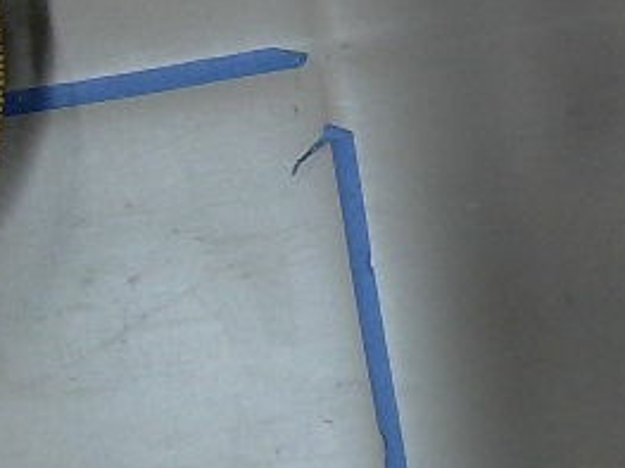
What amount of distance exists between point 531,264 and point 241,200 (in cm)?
12.7

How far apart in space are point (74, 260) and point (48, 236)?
0.015 meters

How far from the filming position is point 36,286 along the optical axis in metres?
0.486

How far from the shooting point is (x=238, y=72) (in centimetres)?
46.4

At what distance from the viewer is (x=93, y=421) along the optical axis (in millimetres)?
494

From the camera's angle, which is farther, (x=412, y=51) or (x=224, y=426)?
(x=224, y=426)

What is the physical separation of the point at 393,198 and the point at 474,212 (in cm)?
3.5

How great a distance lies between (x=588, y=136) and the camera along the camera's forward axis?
456mm

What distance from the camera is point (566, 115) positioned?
455mm

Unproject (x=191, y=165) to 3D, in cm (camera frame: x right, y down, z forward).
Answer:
(-5.1, -2.9, 47.2)

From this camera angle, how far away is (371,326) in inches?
18.76

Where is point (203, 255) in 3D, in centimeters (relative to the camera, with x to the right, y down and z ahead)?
(-4.7, 0.9, 47.8)

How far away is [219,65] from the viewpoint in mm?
464

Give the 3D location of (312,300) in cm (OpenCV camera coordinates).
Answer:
(0.0, 2.9, 47.7)

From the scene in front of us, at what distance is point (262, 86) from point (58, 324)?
0.138 metres

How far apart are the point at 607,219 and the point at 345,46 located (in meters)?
0.132

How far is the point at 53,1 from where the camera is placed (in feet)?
1.528

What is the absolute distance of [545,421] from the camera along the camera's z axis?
477 millimetres

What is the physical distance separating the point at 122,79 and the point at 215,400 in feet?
0.473
